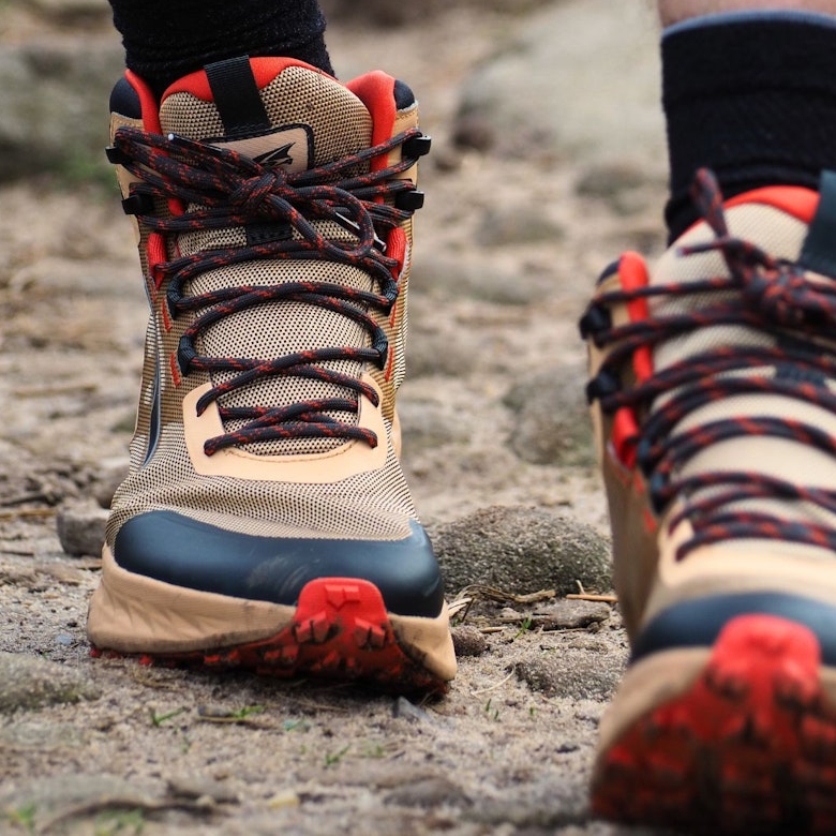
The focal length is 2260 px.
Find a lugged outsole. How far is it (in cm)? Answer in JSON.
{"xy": [770, 755], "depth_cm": 55.9}
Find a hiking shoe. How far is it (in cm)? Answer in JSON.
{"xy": [775, 537], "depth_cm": 61.0}
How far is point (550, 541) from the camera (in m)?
0.861
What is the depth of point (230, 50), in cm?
78.3
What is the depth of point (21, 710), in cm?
67.4
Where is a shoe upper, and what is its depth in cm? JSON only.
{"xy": [269, 328], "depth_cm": 75.5}
